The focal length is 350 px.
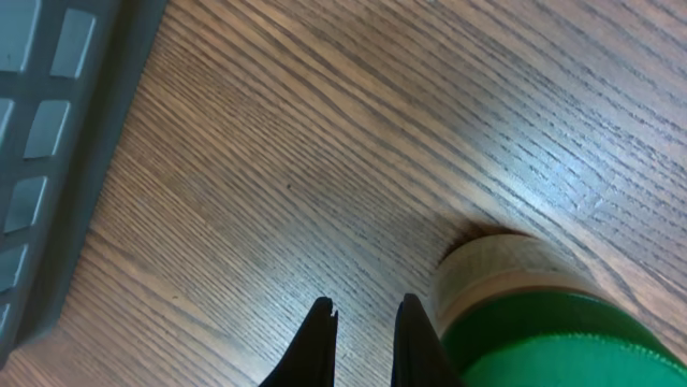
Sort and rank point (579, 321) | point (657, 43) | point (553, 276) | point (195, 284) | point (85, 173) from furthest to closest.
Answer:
point (195, 284) > point (85, 173) > point (657, 43) > point (553, 276) > point (579, 321)

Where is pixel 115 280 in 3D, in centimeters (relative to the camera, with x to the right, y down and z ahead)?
(-14.4, 5.4, 21.6)

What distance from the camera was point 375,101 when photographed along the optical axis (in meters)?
0.162

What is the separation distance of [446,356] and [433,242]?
104mm

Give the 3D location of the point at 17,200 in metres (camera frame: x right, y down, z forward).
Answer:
(-0.140, 0.003, 0.147)

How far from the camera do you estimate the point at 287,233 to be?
18.3 cm

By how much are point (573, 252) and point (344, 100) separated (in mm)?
123

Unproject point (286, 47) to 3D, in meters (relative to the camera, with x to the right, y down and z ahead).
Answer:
(-0.028, -0.071, 0.168)

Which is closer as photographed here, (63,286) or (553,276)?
(553,276)

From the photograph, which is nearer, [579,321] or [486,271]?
[579,321]

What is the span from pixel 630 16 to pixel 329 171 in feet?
0.452

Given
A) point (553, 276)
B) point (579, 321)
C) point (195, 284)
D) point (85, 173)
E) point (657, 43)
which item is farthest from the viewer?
point (195, 284)

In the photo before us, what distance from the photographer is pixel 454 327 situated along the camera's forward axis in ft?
0.332

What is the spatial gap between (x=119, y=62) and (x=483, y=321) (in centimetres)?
18.5

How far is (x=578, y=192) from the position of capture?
148mm

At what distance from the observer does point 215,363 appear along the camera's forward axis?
0.209m

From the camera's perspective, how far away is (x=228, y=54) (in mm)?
175

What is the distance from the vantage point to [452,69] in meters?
0.152

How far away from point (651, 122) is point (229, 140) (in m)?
0.188

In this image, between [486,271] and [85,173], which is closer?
[486,271]

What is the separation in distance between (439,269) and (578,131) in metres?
0.083

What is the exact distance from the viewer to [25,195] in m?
0.149

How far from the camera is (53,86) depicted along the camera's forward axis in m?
0.133
